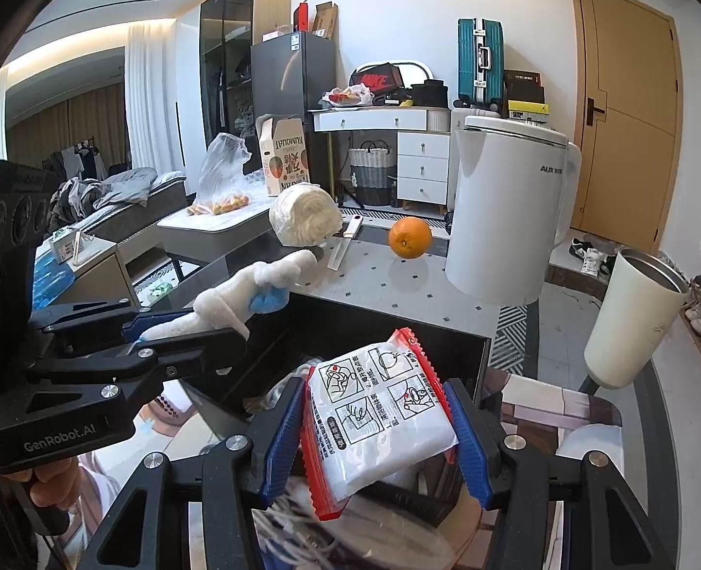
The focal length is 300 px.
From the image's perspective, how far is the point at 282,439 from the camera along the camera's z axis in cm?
8.3

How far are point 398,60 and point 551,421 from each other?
8.020 feet

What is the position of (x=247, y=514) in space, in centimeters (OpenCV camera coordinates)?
(-2.7, 5.5, 5.4)

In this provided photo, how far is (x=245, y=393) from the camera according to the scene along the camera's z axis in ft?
0.726

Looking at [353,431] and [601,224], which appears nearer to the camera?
[353,431]

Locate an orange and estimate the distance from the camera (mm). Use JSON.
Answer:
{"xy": [410, 238], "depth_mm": 421}

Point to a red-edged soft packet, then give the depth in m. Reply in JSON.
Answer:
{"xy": [381, 413], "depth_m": 0.095}

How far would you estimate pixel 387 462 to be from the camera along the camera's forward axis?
0.275 ft

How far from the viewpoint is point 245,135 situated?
2.422m

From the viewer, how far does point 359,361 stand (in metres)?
0.110

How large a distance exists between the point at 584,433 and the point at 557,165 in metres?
0.273

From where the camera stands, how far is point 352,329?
0.231m

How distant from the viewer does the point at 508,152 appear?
25.8 centimetres

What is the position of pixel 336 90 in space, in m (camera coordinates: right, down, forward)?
(-0.136, -1.470, 1.901)

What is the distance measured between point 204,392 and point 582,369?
0.349m

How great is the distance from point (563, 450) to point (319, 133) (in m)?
2.391

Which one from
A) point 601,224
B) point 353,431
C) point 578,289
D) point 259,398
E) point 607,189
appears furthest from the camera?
point 601,224

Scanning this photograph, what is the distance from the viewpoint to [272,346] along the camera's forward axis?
0.252 m

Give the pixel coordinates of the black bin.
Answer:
(390, 325)

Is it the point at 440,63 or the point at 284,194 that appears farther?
the point at 440,63
